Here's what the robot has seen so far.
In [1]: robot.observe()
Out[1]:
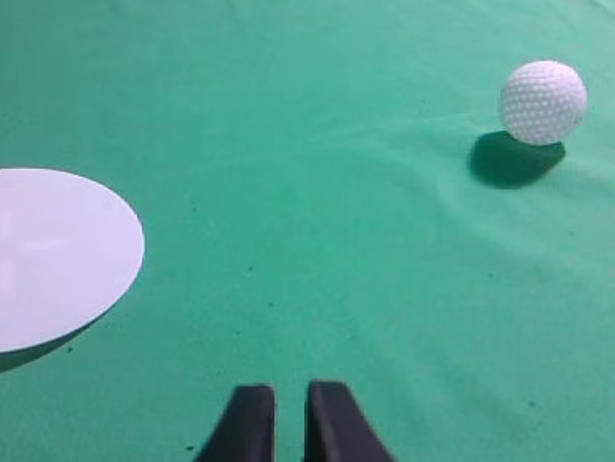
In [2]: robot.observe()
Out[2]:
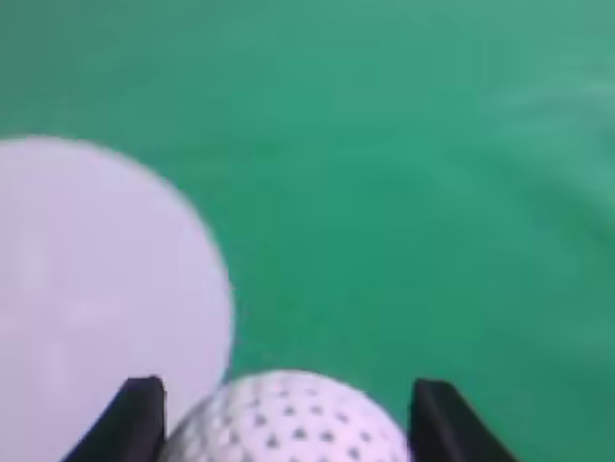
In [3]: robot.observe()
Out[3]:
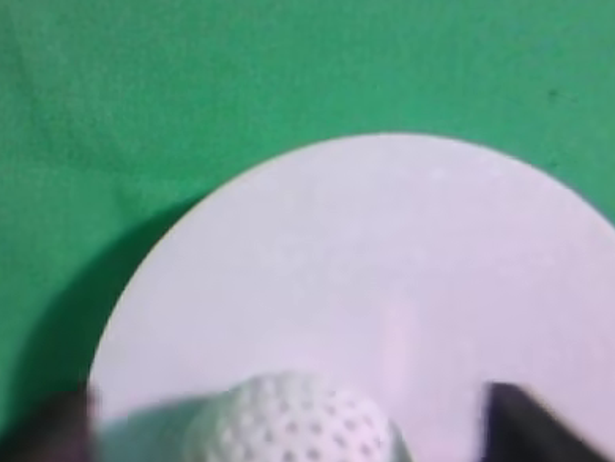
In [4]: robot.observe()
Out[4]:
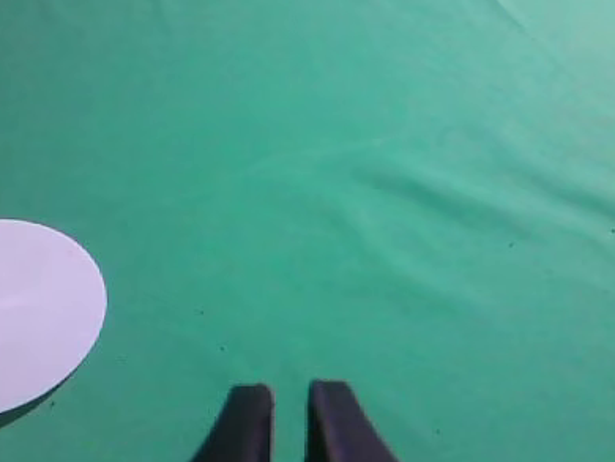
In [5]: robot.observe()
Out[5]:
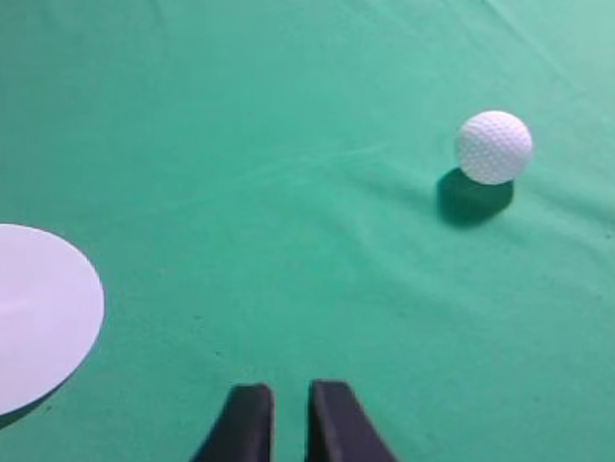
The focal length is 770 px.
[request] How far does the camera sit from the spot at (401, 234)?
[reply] 0.416 m
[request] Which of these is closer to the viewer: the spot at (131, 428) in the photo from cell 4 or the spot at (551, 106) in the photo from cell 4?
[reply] the spot at (131, 428) in the photo from cell 4
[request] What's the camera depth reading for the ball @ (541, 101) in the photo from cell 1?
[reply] 0.361 m
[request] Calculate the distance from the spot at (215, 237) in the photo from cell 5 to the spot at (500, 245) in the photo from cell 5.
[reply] 0.151 m
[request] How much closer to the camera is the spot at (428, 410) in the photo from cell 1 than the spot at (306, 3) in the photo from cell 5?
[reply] 0.299 m
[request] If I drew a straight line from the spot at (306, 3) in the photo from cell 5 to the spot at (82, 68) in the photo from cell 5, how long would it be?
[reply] 0.168 m
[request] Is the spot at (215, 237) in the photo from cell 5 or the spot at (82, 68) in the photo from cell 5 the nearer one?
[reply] the spot at (215, 237) in the photo from cell 5
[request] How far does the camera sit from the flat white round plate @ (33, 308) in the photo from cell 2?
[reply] 0.255 m
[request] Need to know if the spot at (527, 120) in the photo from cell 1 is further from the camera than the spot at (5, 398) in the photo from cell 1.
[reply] yep
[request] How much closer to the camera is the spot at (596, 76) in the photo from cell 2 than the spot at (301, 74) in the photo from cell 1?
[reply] 0.193 m
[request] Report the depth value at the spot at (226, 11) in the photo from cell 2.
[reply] 0.269 m
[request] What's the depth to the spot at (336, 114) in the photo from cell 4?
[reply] 0.477 m
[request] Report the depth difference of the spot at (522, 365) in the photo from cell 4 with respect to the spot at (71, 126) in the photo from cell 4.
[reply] -0.125 m
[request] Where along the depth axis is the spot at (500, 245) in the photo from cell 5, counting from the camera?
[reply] 0.408 m
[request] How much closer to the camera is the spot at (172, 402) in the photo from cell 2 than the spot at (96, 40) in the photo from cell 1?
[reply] 0.257 m
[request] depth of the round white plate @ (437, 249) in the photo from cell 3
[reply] 0.161 m
